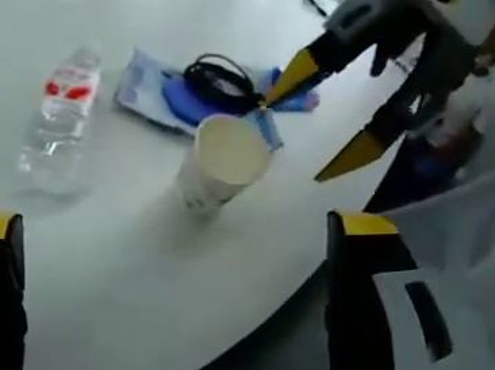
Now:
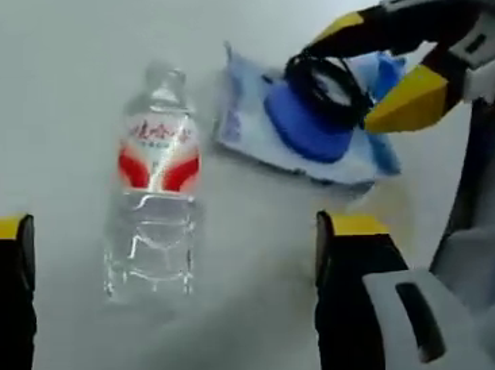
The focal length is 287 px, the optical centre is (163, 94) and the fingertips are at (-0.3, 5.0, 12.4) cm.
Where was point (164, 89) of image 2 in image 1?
[81, 59]
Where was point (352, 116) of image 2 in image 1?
[243, 106]
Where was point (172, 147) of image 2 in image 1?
[75, 81]
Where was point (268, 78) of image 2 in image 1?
[167, 74]
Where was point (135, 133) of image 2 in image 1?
[55, 73]
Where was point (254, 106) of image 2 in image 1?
[152, 87]
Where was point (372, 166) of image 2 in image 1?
[260, 140]
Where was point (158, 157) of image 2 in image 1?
[65, 85]
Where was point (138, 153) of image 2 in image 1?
[53, 83]
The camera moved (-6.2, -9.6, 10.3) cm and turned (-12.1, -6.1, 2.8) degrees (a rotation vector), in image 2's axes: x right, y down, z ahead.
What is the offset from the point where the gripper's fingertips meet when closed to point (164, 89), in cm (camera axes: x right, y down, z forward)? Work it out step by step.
Match in image 1: (81, 59)
Lens distortion: small
Corrected for the turn = (81, 59) rotated by (12.1, 6.1, -2.8) degrees = (107, 0)
Disparity in y = 0 - 89 = -89 px
Pixels from centre = 0 - 94 = -94 px
Depth = (focal length * move down - pixels from centre * move ahead) / disparity = (287 * (-9.6) - (-94) * 10.3) / (-89) = (-2755.2 - (-968.2)) / (-89) = -1787 / (-89) = 20.1 cm
Right of the camera = (x - centre x) * depth / focal length = (164 - 163) * 20.1 / 287 = 0.1 cm
Down from the camera = (y - centre y) * depth / focal length = (89 - 94) * 20.1 / 287 = -0.4 cm
Offset = (right, down, depth) - fingertips = (0.1, -0.4, 20.1) - (-0.3, 5.0, 12.4) = (0.4, -5.4, 7.7) cm
Between the fingers? no
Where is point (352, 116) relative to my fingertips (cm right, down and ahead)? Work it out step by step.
Match in image 1: (243, 106)
Lens distortion: too large to triangulate
Depth by eye: about 25.8 cm
Right of the camera: about 20.1 cm
Down from the camera: about 2.4 cm
Offset = (right, down, depth) - fingertips = (20.1, 2.4, 25.8) - (-0.3, 5.0, 12.4) = (20.4, -2.6, 13.4) cm
Between the fingers? no
